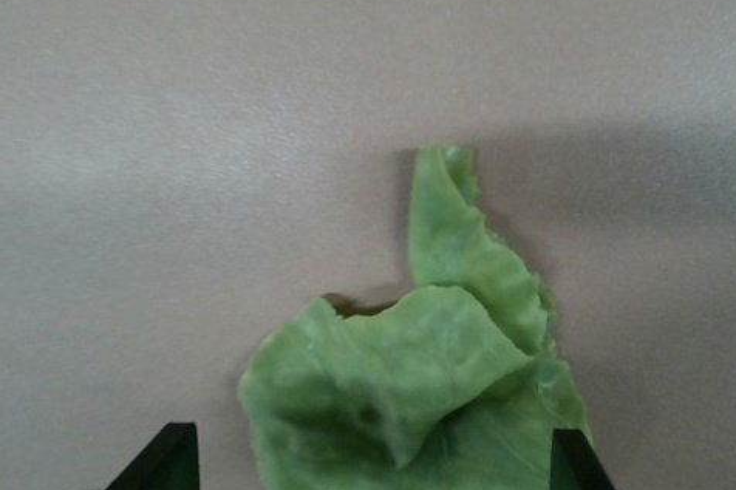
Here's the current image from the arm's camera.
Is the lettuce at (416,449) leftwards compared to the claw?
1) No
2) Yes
1) No

